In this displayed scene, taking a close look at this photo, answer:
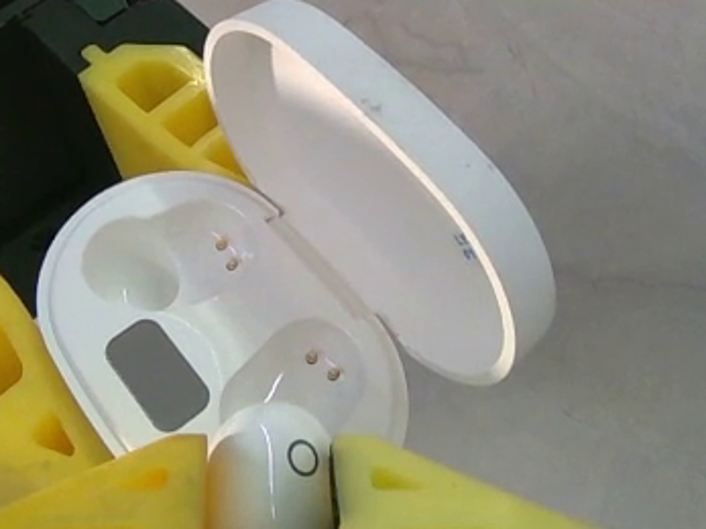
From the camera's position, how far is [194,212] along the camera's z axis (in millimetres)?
120

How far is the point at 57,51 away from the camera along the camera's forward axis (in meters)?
0.14

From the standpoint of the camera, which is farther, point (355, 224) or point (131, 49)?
point (131, 49)

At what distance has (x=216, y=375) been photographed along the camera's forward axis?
107 mm

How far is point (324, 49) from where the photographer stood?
95mm

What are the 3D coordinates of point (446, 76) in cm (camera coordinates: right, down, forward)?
(5.9, -12.0, 51.1)

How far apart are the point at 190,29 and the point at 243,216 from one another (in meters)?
0.04

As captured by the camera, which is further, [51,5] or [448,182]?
[51,5]

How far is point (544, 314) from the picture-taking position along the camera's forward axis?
0.10 m

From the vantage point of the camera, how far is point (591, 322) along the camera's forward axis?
1.345 ft

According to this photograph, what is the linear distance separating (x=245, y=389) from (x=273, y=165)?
0.04m

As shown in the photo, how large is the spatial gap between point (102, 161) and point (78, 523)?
0.10 metres

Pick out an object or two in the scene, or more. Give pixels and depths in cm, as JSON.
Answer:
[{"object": "open white charging case", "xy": [149, 281], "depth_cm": 11.5}]

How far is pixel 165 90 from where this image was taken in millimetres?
140

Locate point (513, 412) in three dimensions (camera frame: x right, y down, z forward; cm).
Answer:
(7.3, 6.7, 39.2)

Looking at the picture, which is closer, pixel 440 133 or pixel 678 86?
pixel 440 133

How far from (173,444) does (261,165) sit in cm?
5.1

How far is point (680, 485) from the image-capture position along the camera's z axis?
0.37 metres
